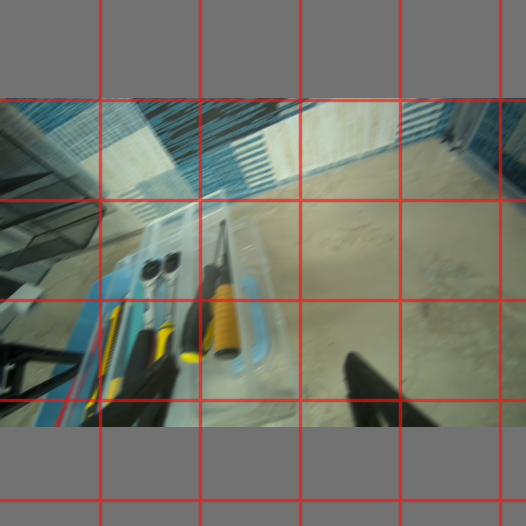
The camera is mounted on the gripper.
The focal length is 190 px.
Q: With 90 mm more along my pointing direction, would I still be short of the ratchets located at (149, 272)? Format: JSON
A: {"answer": true}
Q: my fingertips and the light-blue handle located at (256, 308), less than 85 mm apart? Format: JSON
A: {"answer": false}
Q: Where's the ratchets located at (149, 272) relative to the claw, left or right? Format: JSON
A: {"answer": "left"}
